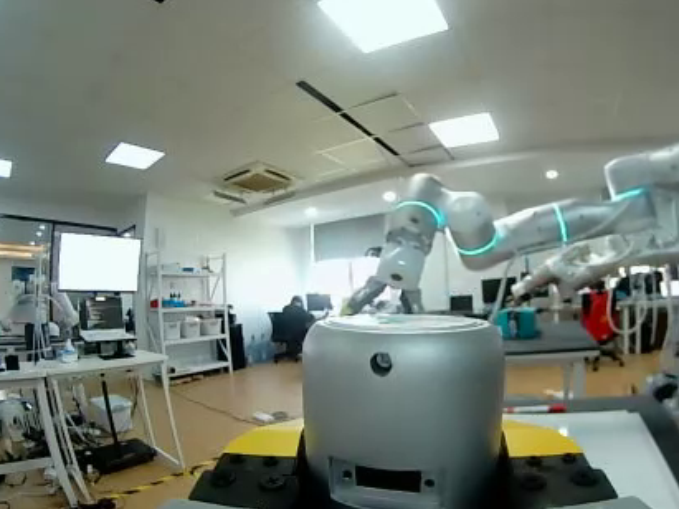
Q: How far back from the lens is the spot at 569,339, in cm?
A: 151.4 cm from the camera.
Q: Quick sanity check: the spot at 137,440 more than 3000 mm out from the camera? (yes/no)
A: no
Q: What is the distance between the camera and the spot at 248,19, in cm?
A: Close to 172.2 cm.
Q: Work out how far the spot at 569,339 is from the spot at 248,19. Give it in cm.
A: Looks like 260.5 cm.
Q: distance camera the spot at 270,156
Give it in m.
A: It's roughly 3.800 m from the lens.
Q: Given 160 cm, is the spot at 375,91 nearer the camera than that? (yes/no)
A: no
